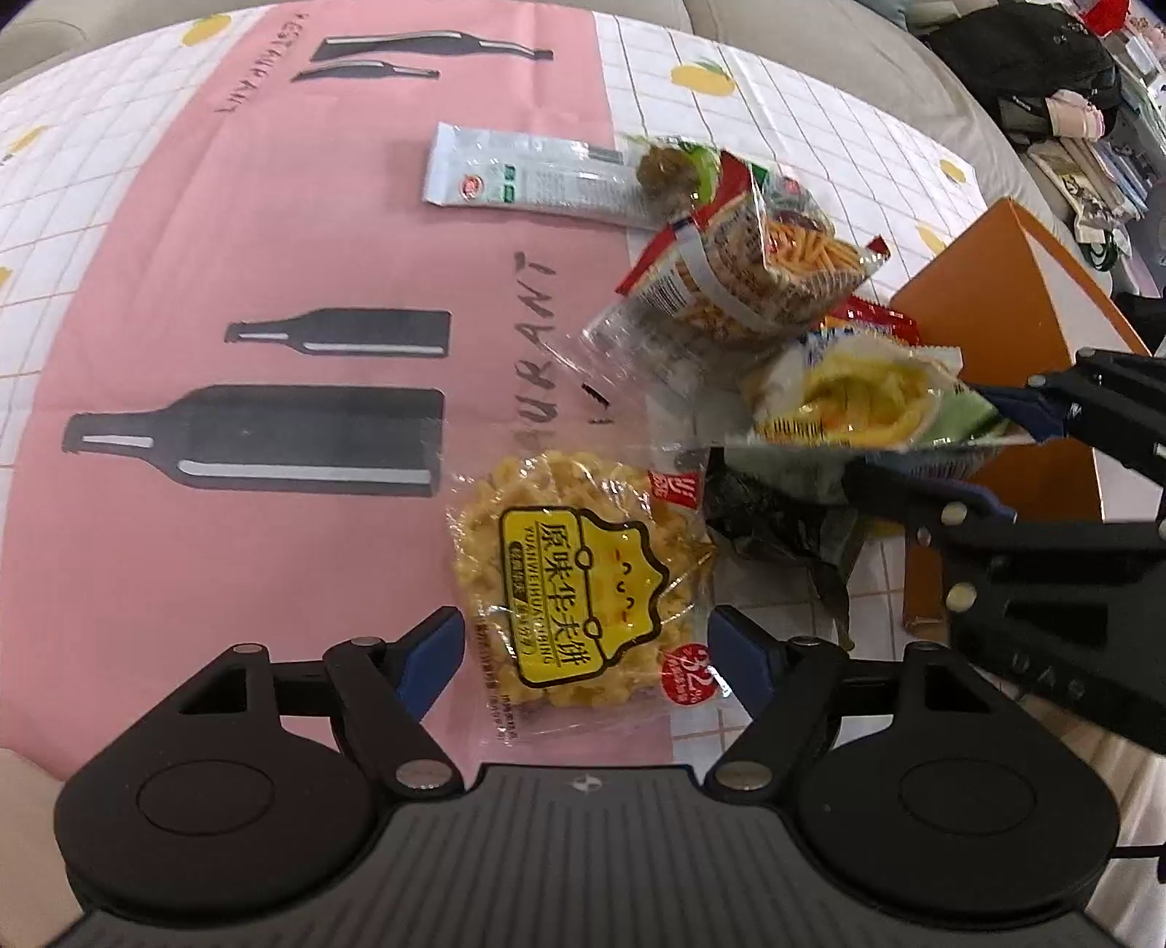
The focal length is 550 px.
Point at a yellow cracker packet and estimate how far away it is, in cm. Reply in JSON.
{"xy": [584, 591], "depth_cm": 16.4}
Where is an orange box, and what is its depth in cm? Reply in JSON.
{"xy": [1021, 307], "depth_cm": 18.2}
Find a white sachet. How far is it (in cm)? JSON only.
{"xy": [525, 176], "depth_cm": 23.6}
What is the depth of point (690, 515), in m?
0.179
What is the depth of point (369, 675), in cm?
8.4
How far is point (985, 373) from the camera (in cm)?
20.3
